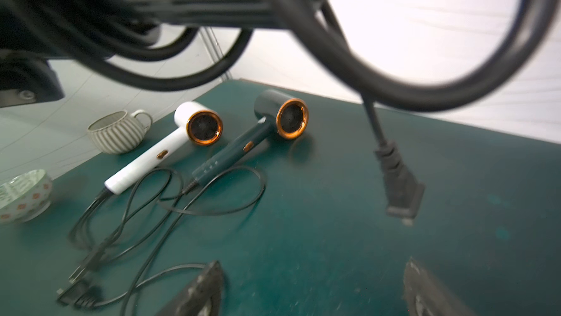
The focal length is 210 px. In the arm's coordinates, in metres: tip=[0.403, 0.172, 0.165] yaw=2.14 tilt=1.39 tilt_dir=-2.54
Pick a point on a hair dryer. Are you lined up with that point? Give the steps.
Hair dryer: pixel (281, 111)
Going straight down, the gripper lands at: (311, 272)
Error right in the picture ≈ -0.073 m
Error up in the picture ≈ 0.327 m
Picture right, in the arm's axes = (cos(yaw), sin(yaw)) = (cos(2.14), sin(2.14)) = (-0.539, 0.842)
Picture up, in the arm's axes = (-sin(yaw), cos(yaw)) = (-0.842, -0.539)
Move = error right × picture right + error up × picture up = -0.073 × (-0.539, 0.842) + 0.327 × (-0.842, -0.539) = (-0.236, -0.238) m
Target = tip + move = (0.403, 0.172) + (-0.236, -0.238) = (0.167, -0.066) m
Distance to move = √((-0.236)² + (-0.238)²) = 0.335 m
Lined up (within 0.02 m)? 0.335 ≥ 0.02, so no
